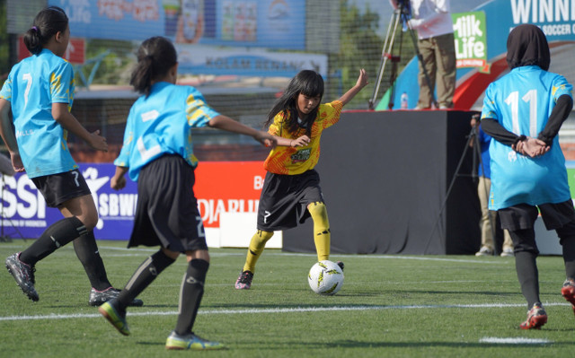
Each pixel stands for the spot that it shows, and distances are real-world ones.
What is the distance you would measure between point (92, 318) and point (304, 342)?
1.67 meters

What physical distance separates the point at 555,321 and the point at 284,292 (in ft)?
8.52

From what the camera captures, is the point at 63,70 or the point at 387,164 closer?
the point at 63,70

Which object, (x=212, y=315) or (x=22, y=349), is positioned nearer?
(x=22, y=349)

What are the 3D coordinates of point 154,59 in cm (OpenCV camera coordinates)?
(-72, -65, 488)

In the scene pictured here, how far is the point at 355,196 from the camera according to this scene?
13609 millimetres

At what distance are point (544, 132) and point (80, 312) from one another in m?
3.31

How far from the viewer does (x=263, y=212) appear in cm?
826

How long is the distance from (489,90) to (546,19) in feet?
51.5

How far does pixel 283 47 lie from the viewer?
4075cm

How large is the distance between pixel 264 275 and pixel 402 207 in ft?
13.9

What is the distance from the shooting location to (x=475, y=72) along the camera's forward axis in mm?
21016

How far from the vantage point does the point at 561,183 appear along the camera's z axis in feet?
18.4

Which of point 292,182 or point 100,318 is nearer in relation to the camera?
point 100,318

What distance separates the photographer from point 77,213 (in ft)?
21.3

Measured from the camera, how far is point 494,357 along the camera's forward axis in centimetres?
453

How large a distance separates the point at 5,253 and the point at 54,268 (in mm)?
2817

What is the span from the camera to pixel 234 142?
41906mm

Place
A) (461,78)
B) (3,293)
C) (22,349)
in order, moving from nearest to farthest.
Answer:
(22,349)
(3,293)
(461,78)

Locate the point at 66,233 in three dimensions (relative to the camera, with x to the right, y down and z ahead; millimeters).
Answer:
(-1572, 391, 6395)

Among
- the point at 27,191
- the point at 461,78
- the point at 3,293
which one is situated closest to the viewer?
the point at 3,293

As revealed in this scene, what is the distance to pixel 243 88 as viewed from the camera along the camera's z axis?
139 feet

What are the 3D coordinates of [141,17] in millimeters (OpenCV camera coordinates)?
(-6372, -7058, 39156)
